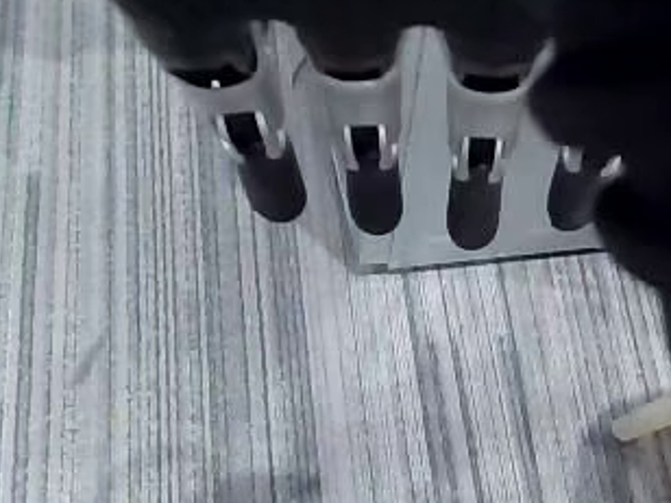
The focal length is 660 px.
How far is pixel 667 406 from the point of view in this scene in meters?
0.570

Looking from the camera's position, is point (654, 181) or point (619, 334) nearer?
point (654, 181)

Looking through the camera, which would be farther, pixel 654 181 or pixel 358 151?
pixel 358 151

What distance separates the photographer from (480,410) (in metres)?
0.613

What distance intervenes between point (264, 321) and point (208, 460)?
0.466 feet

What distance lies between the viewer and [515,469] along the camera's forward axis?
58.4 cm

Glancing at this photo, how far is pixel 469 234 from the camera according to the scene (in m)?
0.228

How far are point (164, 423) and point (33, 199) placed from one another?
0.891ft

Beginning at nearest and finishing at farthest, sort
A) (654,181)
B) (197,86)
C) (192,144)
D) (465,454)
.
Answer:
(654,181) < (197,86) < (465,454) < (192,144)

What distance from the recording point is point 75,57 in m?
0.815

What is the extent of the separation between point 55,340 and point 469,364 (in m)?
0.389

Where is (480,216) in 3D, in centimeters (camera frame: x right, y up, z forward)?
(4.8, 1.2, 21.8)

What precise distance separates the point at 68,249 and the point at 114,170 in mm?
96

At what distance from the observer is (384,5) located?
0.254 ft

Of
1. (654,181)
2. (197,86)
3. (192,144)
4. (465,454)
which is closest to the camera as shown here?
(654,181)

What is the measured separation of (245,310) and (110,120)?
0.263 meters

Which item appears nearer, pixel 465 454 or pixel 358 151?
pixel 358 151

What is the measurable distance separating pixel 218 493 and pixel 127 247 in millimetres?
264

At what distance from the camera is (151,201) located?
730 mm

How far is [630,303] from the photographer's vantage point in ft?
2.162

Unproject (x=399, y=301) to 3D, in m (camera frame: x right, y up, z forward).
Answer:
(0.065, -0.052, 0.670)

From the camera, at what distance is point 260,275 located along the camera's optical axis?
0.688 meters

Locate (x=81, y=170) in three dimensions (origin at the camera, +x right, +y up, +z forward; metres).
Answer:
(-0.252, 0.077, 0.748)
